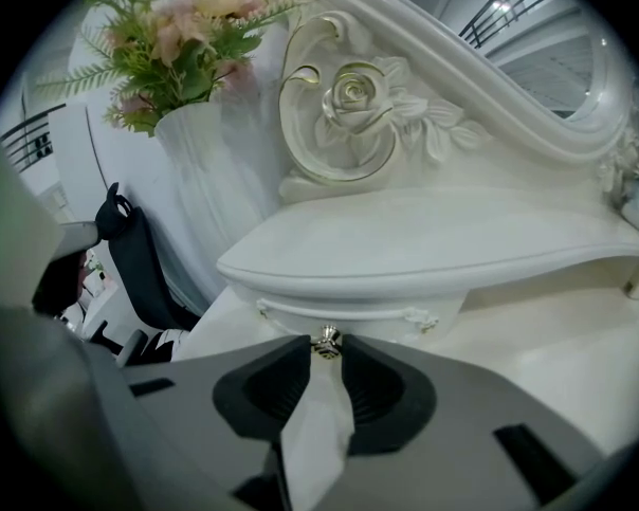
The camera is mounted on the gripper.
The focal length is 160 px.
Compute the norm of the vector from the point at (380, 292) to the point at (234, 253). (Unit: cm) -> approx. 11.8 centimeters
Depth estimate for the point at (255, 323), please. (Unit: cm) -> approx. 18.0 centimeters
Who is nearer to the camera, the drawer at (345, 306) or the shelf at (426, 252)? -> the shelf
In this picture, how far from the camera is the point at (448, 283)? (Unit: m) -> approx. 0.060 meters
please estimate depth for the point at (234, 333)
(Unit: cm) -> approx. 17.3 centimeters
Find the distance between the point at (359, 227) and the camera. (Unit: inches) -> approx. 4.3 inches
